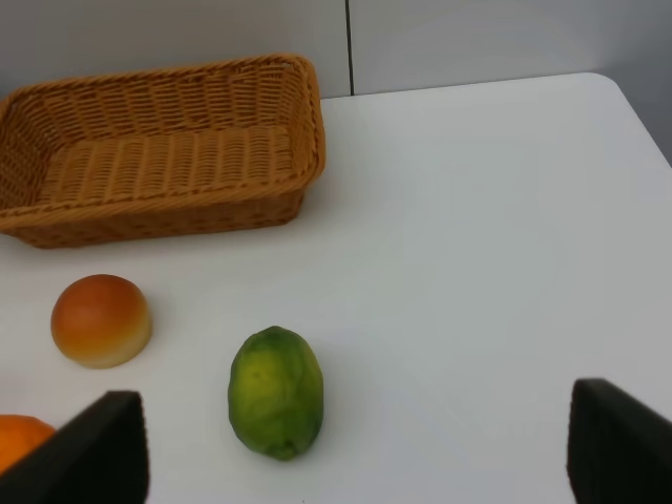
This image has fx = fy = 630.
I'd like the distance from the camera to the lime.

about 36.9 centimeters

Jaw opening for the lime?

about 5.7 centimeters

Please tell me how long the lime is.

about 8.1 centimeters

